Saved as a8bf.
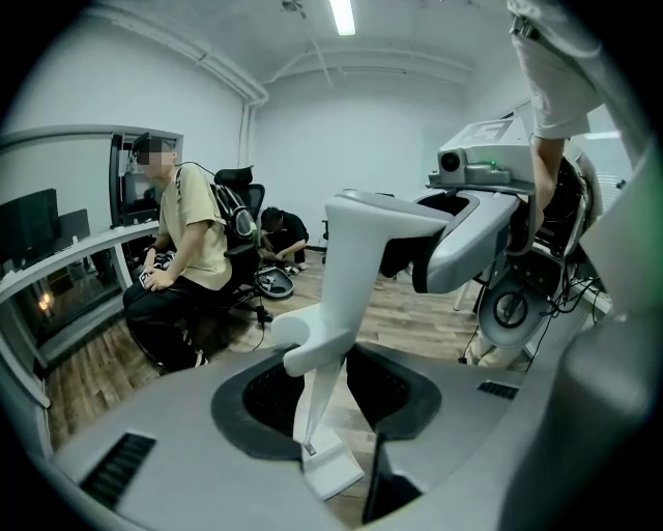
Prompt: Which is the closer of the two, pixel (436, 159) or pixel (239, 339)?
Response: pixel (239, 339)

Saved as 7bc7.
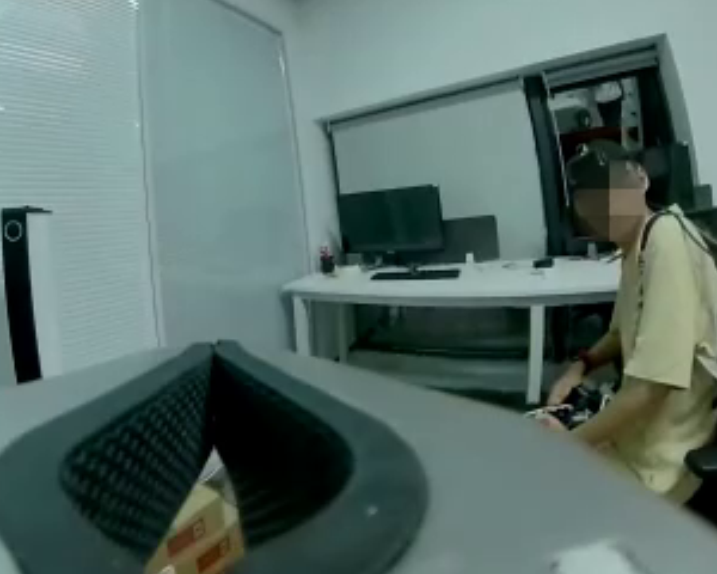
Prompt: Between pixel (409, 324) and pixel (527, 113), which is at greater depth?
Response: pixel (409, 324)

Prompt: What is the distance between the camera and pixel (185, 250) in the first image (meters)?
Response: around 0.52 meters

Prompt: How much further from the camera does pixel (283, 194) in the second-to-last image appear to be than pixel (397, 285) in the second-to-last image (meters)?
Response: around 0.73 meters

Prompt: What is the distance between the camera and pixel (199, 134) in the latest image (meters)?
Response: around 1.39 meters

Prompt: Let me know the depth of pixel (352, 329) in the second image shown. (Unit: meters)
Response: around 2.78 meters

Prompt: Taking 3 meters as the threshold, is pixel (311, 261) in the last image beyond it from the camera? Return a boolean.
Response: false

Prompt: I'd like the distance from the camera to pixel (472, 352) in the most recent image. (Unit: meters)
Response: around 2.68 meters

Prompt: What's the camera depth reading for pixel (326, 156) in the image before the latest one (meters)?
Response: around 2.23 meters

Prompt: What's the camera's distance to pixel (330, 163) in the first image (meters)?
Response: around 2.26 meters

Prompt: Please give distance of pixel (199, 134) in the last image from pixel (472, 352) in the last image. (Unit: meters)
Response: around 2.23 meters

